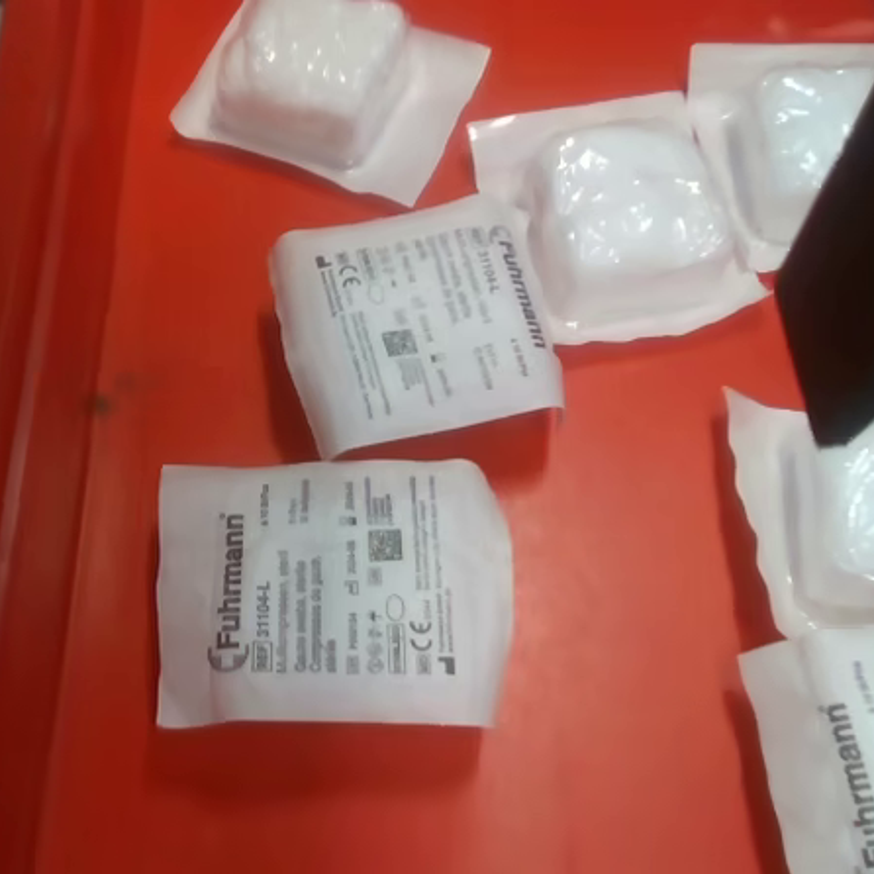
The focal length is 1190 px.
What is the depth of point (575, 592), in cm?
31.5
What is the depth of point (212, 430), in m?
0.340
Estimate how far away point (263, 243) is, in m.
0.369
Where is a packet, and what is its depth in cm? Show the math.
Pixel: (334, 592)
Edge pixels: (158, 596), (512, 591)
Size in pixels = sqrt((512 - 158)^2 + (596 - 591)^2) = 354 px
Physical size: about 8.7 cm
Distance = focal length * physical size / size in pixels = 1190 * 8.7 / 354 = 29.2 cm
